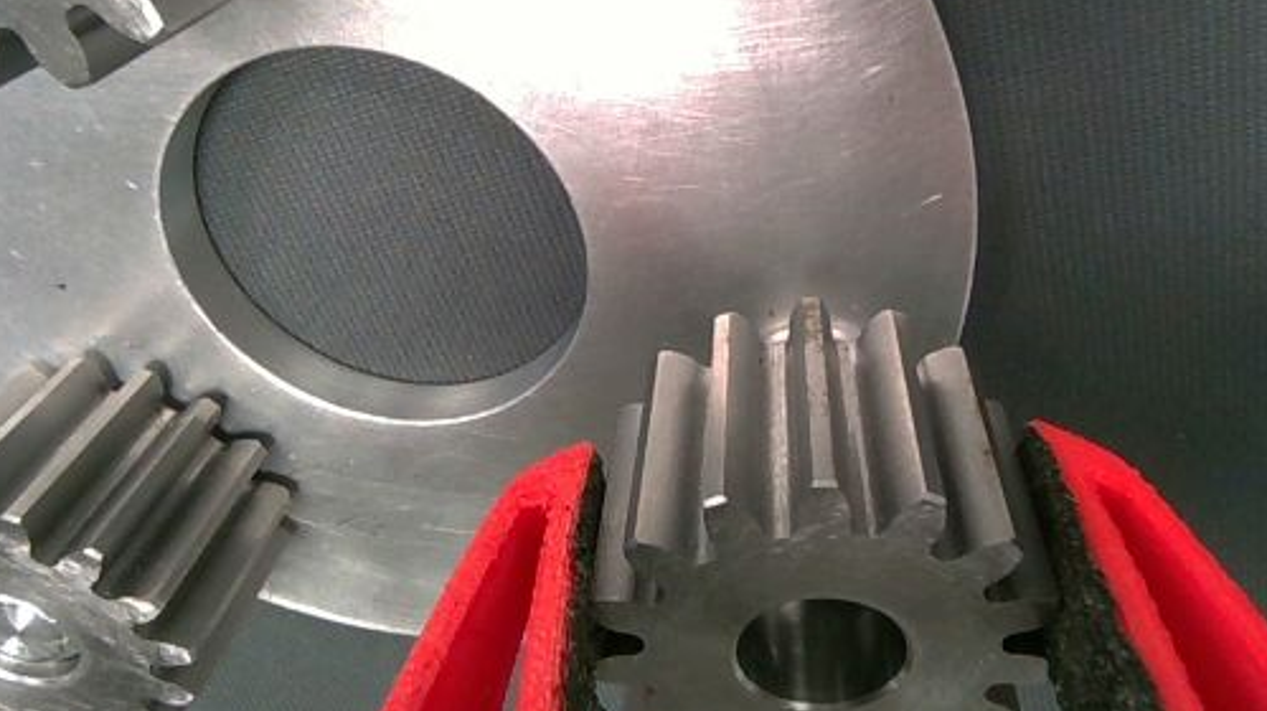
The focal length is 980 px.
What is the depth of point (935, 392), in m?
0.091
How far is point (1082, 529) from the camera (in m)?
0.077
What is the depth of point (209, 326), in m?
0.119
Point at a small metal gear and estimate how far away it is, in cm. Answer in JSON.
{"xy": [823, 567], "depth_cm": 8.0}
